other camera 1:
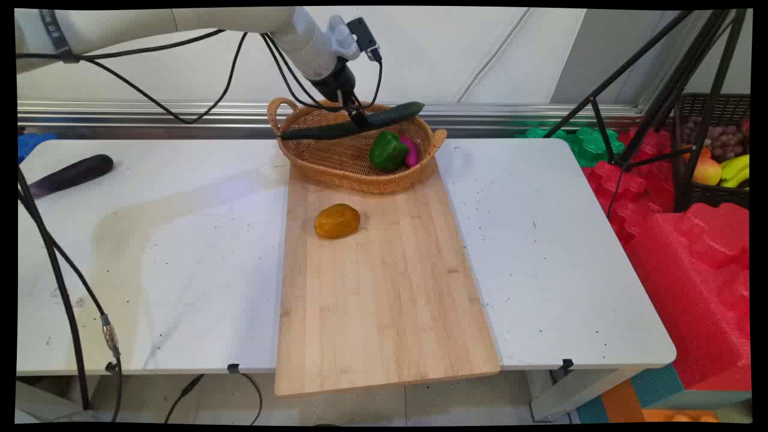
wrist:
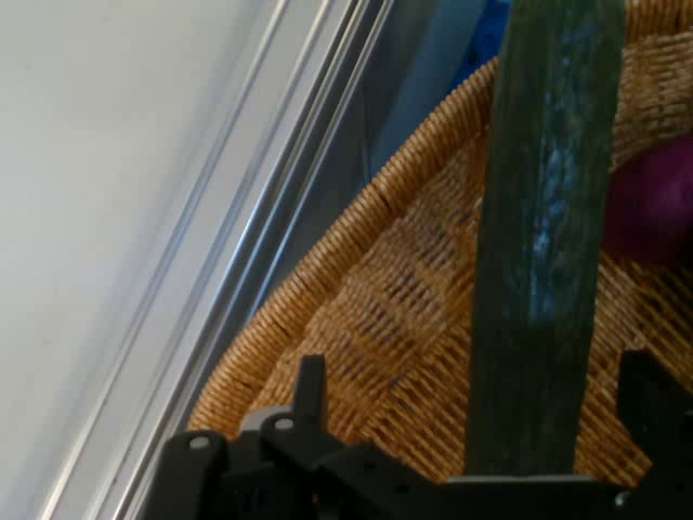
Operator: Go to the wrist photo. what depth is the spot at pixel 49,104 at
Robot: 33.8 cm
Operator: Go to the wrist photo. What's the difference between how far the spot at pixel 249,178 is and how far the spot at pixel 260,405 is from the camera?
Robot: 11.9 cm
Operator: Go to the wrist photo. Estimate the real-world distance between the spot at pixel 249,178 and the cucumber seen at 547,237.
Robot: 22.9 cm
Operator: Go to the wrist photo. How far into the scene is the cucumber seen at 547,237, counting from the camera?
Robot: 21.0 cm
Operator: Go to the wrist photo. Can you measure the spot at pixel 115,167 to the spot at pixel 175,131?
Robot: 4.6 cm
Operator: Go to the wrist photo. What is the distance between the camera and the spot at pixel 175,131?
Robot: 41.0 cm
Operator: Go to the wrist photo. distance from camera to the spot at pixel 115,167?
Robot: 38.4 cm
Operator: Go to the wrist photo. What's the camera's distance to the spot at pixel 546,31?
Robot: 22.0 cm
